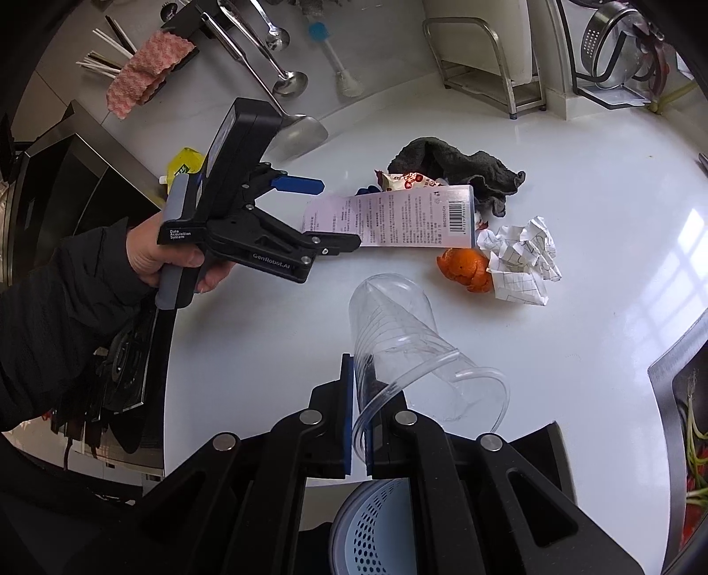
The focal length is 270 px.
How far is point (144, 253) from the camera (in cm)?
17.9
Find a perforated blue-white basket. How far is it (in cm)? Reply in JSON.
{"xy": [376, 527], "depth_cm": 27.7}
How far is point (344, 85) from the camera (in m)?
0.403
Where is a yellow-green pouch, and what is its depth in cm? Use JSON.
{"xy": [184, 162], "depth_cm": 46.0}
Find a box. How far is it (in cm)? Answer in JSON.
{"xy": [398, 217], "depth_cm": 24.2}
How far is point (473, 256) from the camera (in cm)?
19.5
